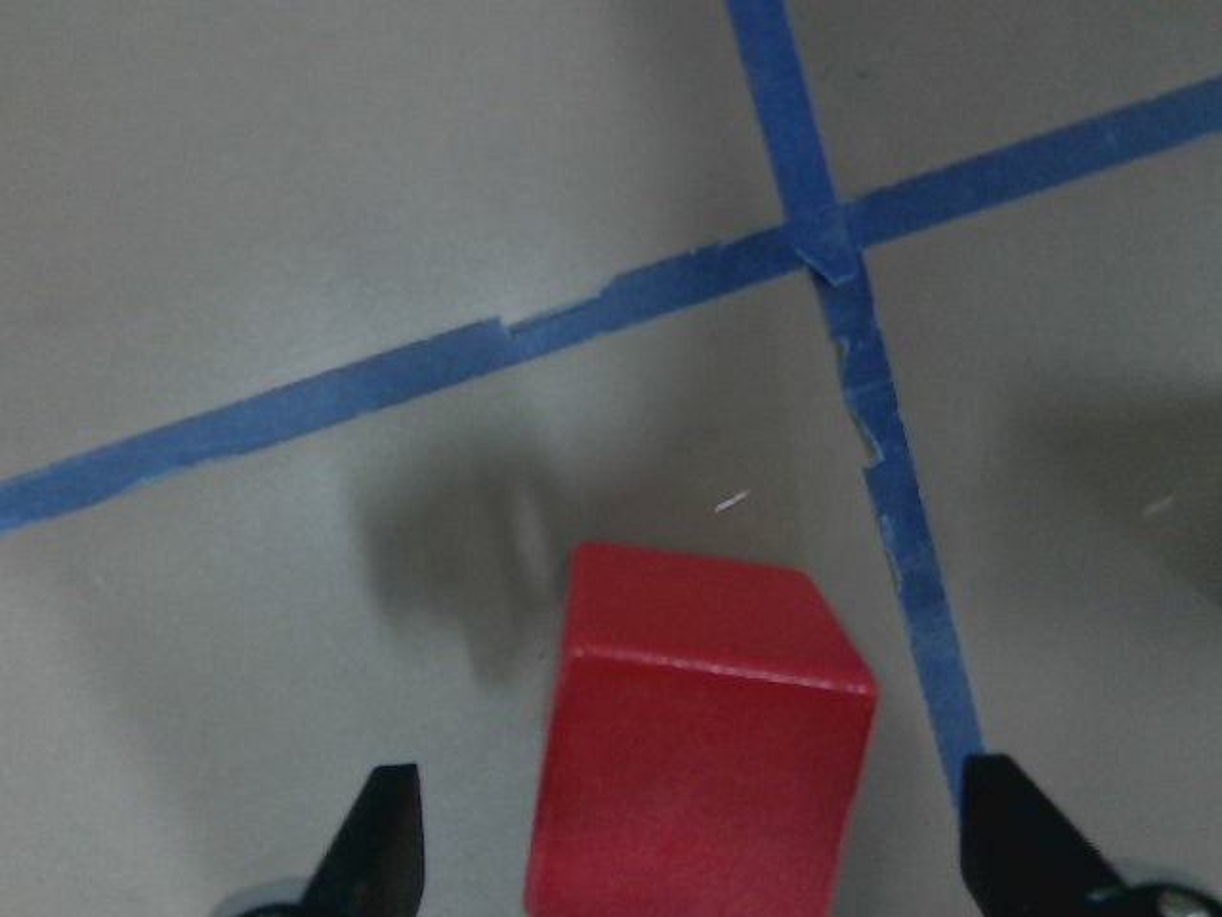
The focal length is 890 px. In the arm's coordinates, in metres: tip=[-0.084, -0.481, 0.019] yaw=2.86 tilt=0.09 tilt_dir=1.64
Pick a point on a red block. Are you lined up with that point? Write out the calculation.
Red block: at (699, 746)
Spot straight below the gripper: (684, 779)
Offset right in the image: about 0.001 m
Offset up in the image: about 0.019 m
Image right, in the arm's axes = (cos(yaw), sin(yaw)) = (cos(2.86), sin(2.86)) = (-0.961, 0.278)
Image up, in the arm's axes = (-sin(yaw), cos(yaw)) = (-0.278, -0.961)
Move = offset right * image right + offset up * image up = 0.001 * (-0.961, 0.278) + 0.019 * (-0.278, -0.961) = (-0.006, -0.018) m
New position = tip + move = (-0.084, -0.481) + (-0.006, -0.018) = (-0.090, -0.499) m
Distance to move = sqrt((-0.006)^2 + (-0.018)^2) = 0.019 m
Lined up (within 0.02 m)? 0.019 < 0.02, so yes
